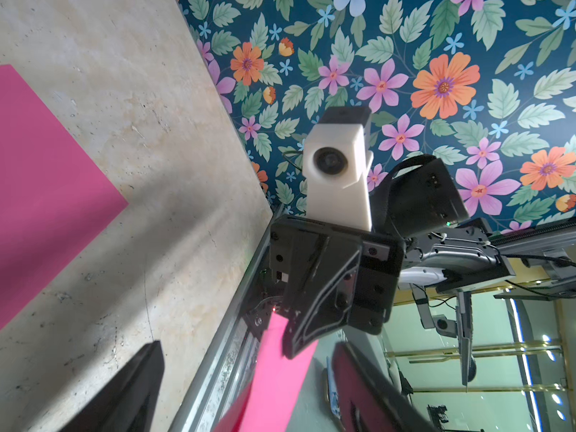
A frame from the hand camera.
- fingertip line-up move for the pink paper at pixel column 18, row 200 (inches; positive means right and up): (-7.2, 0.6)
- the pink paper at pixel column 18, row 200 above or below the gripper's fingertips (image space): above
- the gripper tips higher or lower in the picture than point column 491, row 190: lower
